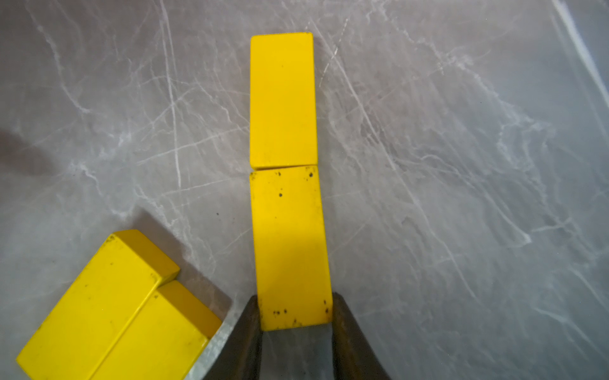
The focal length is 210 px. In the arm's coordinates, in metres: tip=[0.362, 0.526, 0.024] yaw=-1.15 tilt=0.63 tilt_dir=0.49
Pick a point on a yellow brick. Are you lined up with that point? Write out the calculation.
Yellow brick: at (289, 243)
Where the gripper would land if lowered straight down: (299, 307)
Offset right in the picture ≈ -0.005 m
Offset up in the picture ≈ 0.026 m
Picture right, in the arm's axes = (cos(yaw), sin(yaw)) = (cos(-1.15), sin(-1.15)) = (0.408, -0.913)
Picture up, in the arm's axes = (-sin(yaw), cos(yaw)) = (0.913, 0.408)
Move = offset right × picture right + offset up × picture up = -0.005 × (0.408, -0.913) + 0.026 × (0.913, 0.408) = (0.022, 0.015) m
New position = tip + move = (0.362, 0.526) + (0.022, 0.015) = (0.384, 0.541) m
Length of the move = √(0.022² + 0.015²) = 0.027 m
Lined up (within 0.02 m)? 0.027 ≥ 0.02, so no
